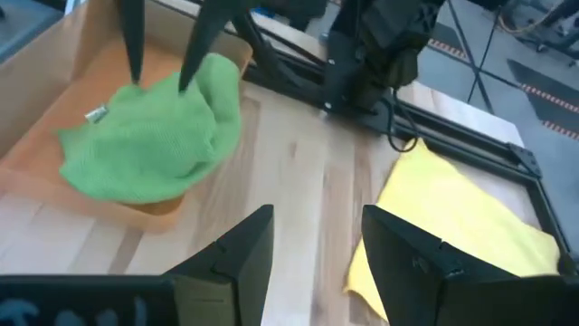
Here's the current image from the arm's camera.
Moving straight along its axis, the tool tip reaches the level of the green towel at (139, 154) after 128 mm.
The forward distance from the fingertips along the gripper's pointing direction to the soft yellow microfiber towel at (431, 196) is 300 mm.
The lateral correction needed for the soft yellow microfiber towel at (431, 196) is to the right.
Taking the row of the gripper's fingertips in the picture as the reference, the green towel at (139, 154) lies above it.
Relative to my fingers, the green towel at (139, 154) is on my left.
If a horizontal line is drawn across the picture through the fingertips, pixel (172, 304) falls below it.
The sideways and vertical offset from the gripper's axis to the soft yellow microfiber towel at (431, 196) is 201 mm right and 144 mm down.
